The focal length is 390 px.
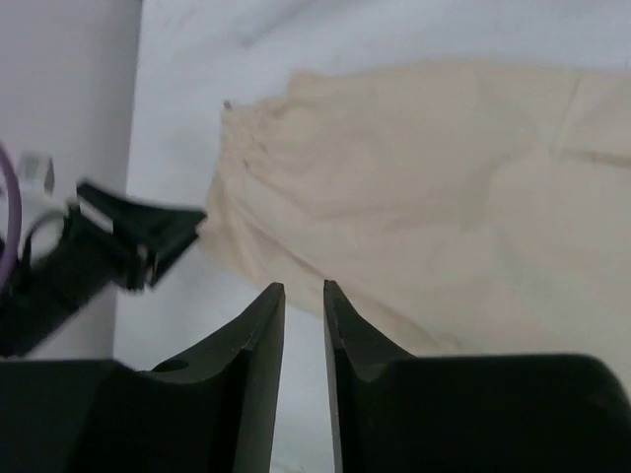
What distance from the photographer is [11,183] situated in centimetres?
32.6

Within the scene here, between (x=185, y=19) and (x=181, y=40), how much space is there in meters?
0.035

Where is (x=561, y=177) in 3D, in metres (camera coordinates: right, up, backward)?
(0.203, 0.051, -0.321)

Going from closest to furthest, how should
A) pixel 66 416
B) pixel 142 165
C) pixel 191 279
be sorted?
pixel 66 416
pixel 191 279
pixel 142 165

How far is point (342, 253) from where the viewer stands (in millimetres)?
434

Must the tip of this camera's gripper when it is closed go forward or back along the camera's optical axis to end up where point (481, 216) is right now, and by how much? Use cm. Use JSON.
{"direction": "forward", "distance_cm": 20.5}

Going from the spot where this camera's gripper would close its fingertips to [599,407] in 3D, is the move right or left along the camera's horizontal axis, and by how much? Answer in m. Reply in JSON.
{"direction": "right", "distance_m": 0.028}

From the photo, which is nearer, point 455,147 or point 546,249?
point 546,249

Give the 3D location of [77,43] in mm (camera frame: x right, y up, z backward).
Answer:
(-416, 339, -666)

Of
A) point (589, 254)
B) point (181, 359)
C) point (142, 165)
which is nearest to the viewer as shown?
point (181, 359)

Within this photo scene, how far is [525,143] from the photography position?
338mm

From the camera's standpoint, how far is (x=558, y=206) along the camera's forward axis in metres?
0.321

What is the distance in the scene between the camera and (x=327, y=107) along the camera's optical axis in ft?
1.492

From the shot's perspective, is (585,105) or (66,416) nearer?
(66,416)

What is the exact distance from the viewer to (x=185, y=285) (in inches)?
22.77

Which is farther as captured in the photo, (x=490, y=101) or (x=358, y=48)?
(x=358, y=48)

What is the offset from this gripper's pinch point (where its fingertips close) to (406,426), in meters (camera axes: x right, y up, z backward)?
(0.015, -0.001, 0.107)

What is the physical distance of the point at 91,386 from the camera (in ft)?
0.119

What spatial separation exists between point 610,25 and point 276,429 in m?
0.517

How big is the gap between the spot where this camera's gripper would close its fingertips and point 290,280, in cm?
32.4

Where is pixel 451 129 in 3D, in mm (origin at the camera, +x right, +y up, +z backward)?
(129, 106, -374)

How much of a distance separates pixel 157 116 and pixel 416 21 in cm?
44.2

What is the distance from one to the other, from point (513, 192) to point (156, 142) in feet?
1.784

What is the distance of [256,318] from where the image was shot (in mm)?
107

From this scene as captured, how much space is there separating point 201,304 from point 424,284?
0.326m

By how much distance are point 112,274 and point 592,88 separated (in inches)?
17.28

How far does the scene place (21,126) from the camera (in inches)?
23.79
